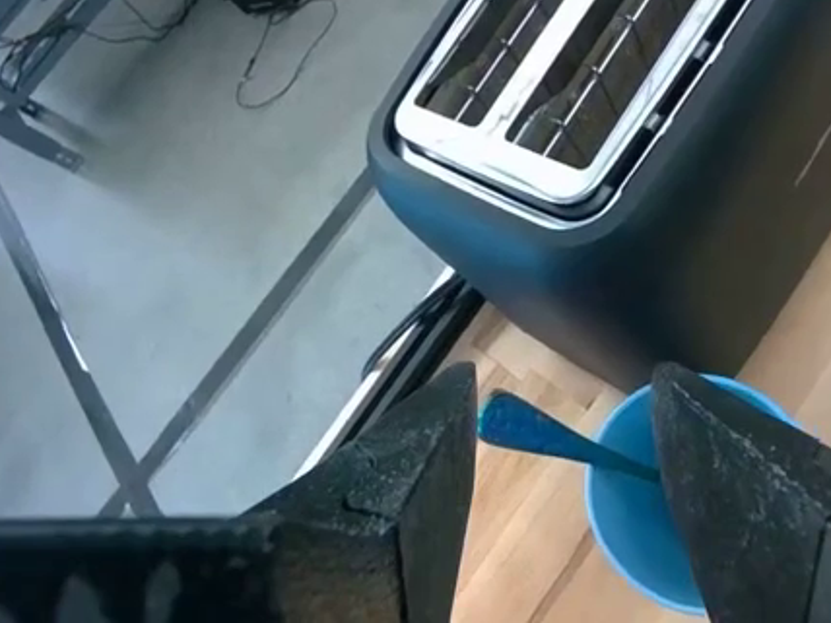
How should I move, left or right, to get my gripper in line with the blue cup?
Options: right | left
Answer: right
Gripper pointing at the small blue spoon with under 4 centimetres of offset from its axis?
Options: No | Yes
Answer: No
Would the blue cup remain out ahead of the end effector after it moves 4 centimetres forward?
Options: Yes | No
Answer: Yes
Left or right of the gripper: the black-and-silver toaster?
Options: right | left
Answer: right
